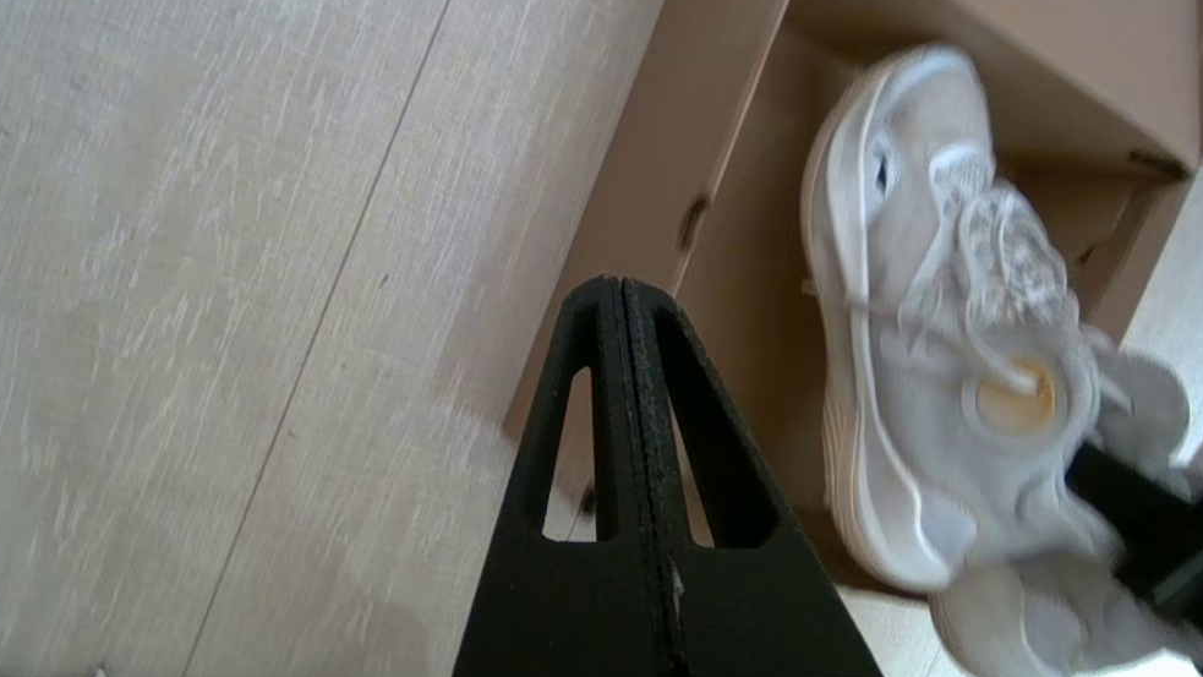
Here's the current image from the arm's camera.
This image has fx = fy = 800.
[request] Sliding the camera sideways to get the shoe out of the shot quickest, which way should it move, left or right?
[reply] Left.
[request] Swinging the camera right or left would put the shoe farther from the centre of view. Which is it?
[reply] Left.
